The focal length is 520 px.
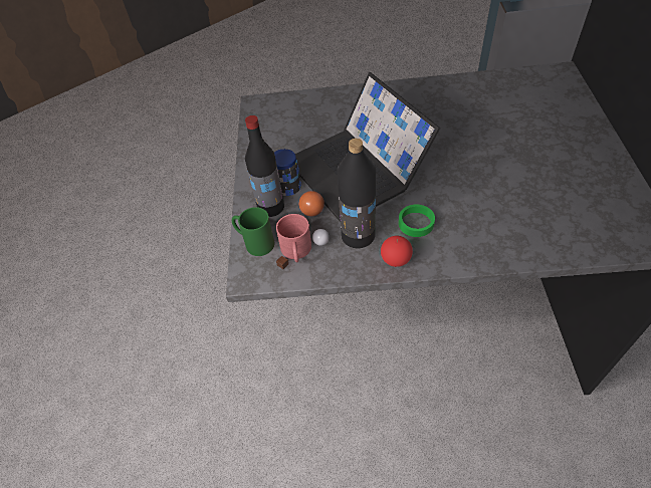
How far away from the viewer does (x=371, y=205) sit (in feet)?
4.02

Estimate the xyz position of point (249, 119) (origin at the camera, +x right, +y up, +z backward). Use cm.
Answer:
(-17.7, 29.0, -120.8)

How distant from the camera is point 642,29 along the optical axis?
137.5cm

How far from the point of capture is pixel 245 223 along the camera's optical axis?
1324mm

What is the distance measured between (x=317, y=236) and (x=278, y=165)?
22.5 centimetres

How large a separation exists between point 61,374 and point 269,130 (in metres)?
1.31

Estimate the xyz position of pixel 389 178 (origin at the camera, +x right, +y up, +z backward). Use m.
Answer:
(0.178, 0.184, -1.464)

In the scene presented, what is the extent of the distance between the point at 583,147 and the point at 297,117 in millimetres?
845

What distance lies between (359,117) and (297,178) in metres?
0.28

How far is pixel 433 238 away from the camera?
4.382 feet

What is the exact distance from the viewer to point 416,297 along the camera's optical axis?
214.8cm

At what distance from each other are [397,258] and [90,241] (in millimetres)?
1792

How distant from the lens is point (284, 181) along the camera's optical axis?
4.630ft

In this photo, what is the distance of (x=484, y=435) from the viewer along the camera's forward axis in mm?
1788

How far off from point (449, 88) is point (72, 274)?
5.942ft

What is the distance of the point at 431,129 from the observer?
134.8 centimetres

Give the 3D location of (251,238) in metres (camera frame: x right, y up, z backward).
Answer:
(-0.184, 0.014, -1.281)

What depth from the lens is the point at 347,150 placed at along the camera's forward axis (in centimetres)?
154.7
